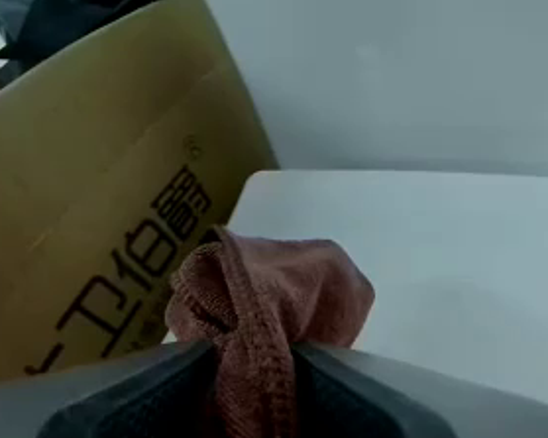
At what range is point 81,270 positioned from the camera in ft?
0.879

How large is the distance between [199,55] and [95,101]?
0.173 m

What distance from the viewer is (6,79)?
23.6 cm

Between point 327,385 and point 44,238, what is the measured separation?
274mm

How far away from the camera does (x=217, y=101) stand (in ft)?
1.333

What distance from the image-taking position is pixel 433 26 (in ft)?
0.581

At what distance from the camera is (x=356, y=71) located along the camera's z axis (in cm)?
23.1

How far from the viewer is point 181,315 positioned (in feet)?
0.380

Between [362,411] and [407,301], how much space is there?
142 millimetres

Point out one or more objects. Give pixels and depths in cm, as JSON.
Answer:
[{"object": "cloth", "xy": [264, 313], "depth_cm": 10.0}, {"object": "lid", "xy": [490, 270], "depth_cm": 18.1}]

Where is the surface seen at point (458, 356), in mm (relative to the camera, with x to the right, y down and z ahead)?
(114, 86, 162)

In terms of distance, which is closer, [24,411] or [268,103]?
[24,411]

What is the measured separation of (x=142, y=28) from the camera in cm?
28.0

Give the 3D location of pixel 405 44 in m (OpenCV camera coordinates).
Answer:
(0.103, -0.132, 0.196)

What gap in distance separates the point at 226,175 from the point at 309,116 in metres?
0.190

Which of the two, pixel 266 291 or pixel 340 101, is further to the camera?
pixel 340 101

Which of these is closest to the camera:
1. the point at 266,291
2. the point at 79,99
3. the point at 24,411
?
the point at 24,411

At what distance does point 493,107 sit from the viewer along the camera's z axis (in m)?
0.200
